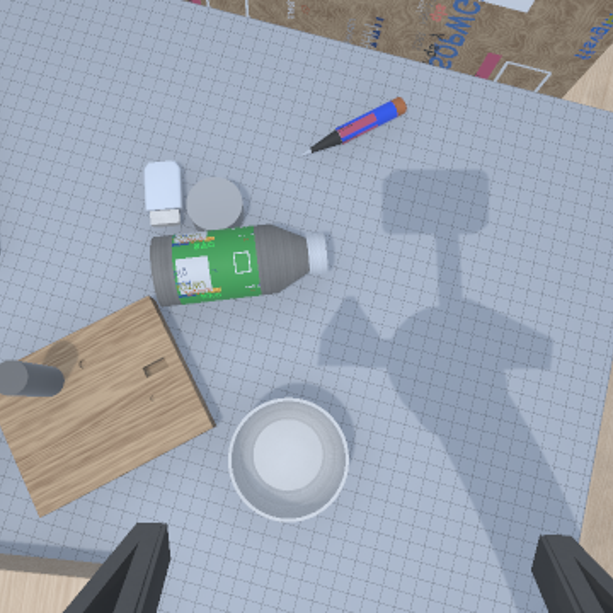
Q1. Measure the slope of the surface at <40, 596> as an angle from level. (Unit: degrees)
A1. 0

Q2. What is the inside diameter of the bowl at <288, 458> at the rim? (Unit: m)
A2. 0.077

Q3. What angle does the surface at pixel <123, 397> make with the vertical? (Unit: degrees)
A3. 90

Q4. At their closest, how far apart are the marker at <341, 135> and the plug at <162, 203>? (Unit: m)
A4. 0.095

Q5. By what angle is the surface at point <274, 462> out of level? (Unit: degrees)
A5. 0

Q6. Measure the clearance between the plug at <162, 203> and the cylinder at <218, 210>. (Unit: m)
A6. 0.005

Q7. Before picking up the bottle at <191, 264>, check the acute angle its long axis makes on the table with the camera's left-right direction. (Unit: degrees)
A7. 7

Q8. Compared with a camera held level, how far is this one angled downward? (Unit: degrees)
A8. 80

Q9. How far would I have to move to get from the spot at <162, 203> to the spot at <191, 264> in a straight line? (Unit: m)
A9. 0.075

